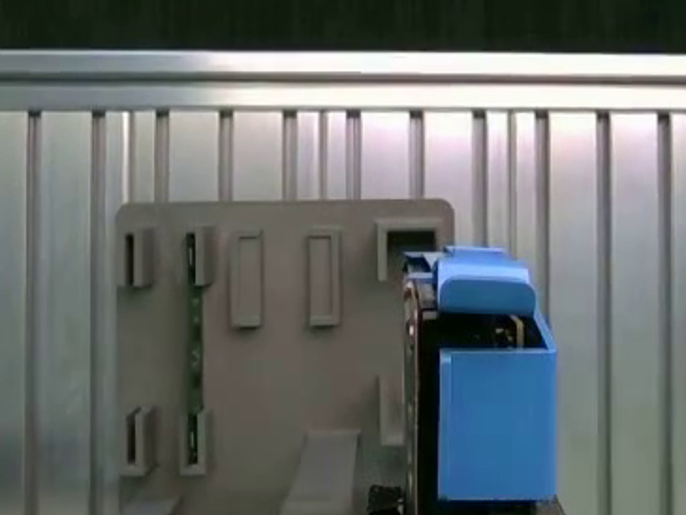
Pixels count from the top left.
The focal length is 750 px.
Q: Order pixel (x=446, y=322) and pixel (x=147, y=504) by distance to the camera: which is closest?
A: Pixel (x=446, y=322) is closest.
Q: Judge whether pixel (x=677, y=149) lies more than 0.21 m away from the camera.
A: yes
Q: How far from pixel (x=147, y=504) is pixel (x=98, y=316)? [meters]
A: Around 0.116 m.
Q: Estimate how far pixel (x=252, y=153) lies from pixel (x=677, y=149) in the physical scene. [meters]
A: Approximately 0.269 m.
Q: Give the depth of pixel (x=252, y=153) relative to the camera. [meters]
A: About 0.468 m from the camera.
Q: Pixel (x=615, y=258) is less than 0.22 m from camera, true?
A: no
